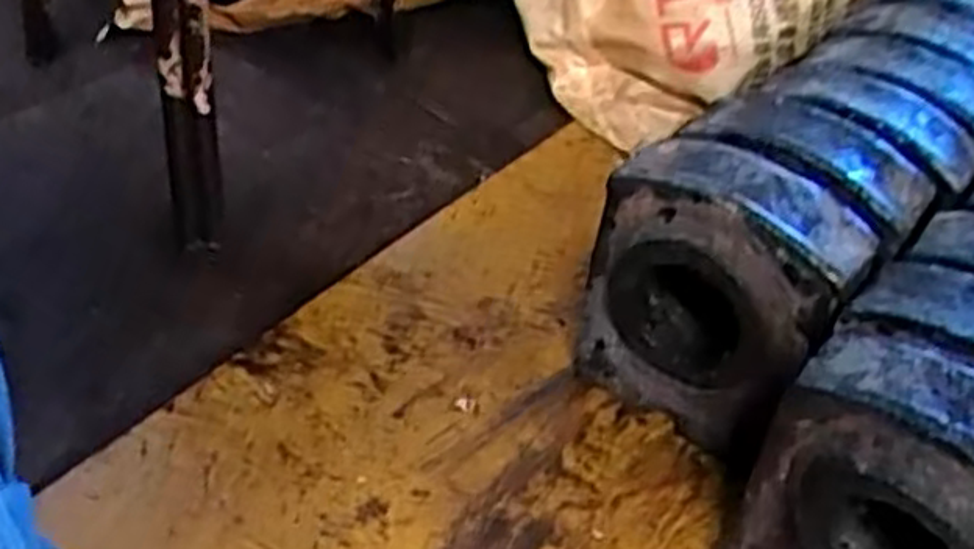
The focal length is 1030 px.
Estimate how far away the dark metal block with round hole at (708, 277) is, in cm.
66.9
